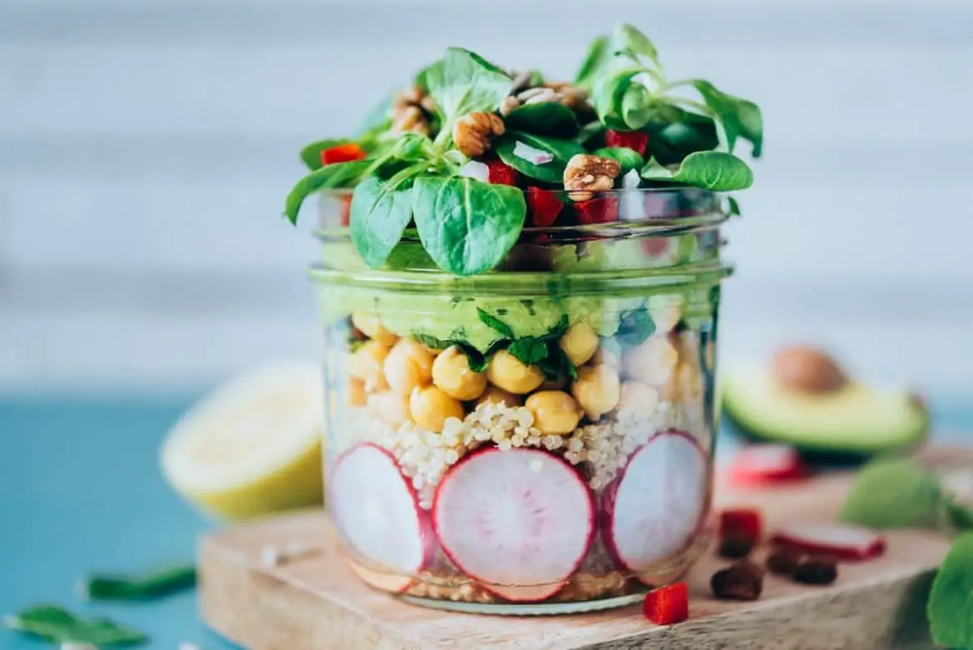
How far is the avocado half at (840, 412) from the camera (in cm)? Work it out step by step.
Opposite edges: (721, 399), (928, 433)
True span ≈ 6.4 cm
Span in the image = √((928 - 721)² + (433 - 399)²) = 210 px
Focal length ≈ 2180 px
Depth = focal length × true span / span in the image = 2180 × 6.4 / 210 = 66.4 cm
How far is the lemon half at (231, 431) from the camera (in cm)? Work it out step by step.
Opposite edges: (160, 451), (322, 450)
True span ≈ 4.5 cm
Span in the image = √((322 - 160)² + (451 - 450)²) = 162 px
Depth = focal length × true span / span in the image = 2180 × 4.5 / 162 = 60.6 cm
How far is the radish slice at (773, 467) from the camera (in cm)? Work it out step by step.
Opposite edges: (728, 472), (808, 469)
True span ≈ 2.3 cm
Span in the image = √((808 - 728)² + (472 - 469)²) = 80 px
Depth = focal length × true span / span in the image = 2180 × 2.3 / 80 = 62.7 cm
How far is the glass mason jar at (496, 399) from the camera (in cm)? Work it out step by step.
Opposite edges: (534, 188), (534, 613)
True span ≈ 9.0 cm
Span in the image = 613 - 188 = 425 px
Depth = focal length × true span / span in the image = 2180 × 9.0 / 425 = 46.2 cm
